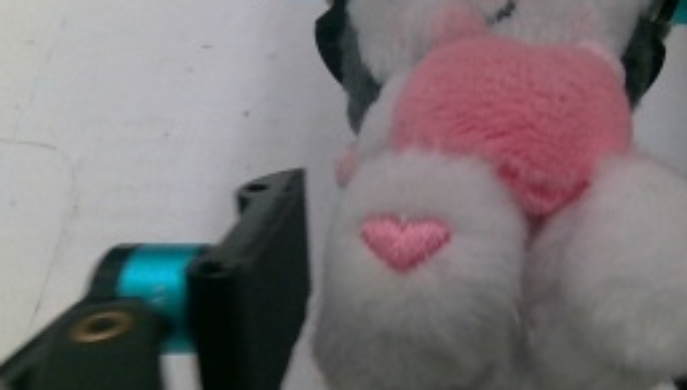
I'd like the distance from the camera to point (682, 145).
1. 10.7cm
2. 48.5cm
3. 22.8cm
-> 3. 22.8cm
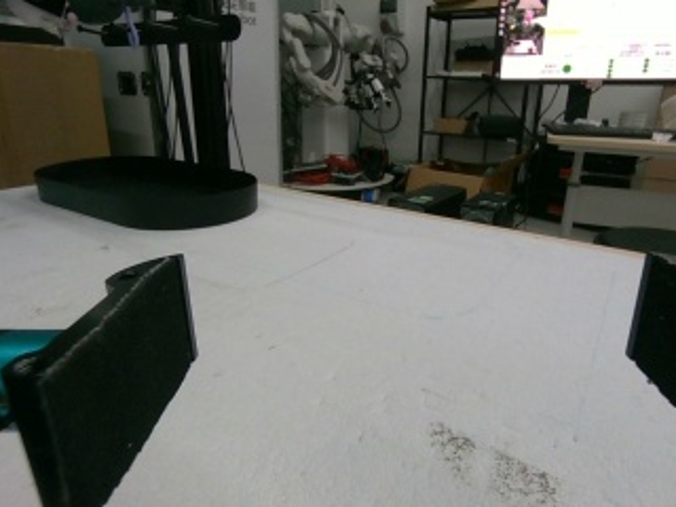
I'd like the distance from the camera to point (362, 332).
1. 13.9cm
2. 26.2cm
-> 2. 26.2cm
